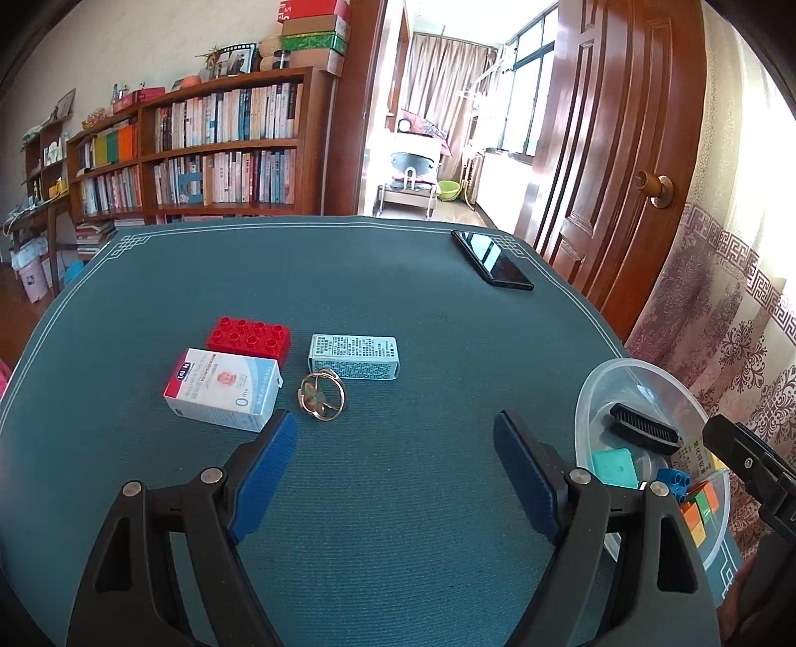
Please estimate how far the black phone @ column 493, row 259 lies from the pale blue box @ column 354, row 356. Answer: The 3D distance between the black phone and the pale blue box comes to 29.6 cm.
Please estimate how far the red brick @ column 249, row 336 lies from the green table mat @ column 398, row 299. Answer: The 3D distance between the red brick and the green table mat comes to 16.0 cm.
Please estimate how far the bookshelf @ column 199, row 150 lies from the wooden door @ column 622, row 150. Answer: The 3D distance between the bookshelf and the wooden door comes to 137.4 cm.
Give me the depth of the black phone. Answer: The scene depth at the black phone is 42.2 cm.
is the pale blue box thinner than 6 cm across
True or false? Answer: true
